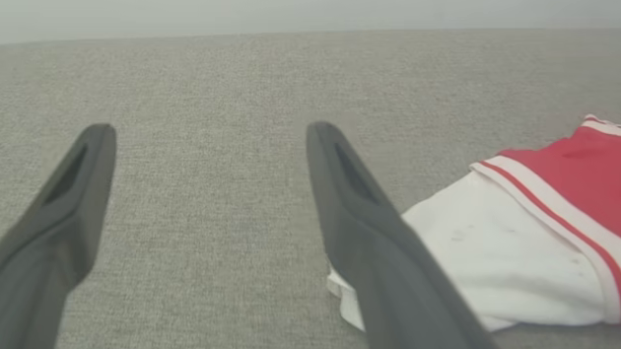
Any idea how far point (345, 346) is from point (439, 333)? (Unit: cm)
roughly 15.0 cm
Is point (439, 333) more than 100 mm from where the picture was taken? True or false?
false
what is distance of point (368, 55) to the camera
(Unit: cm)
It's about 40.8 cm away.
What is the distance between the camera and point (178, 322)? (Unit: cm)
Depth: 21.0 cm.
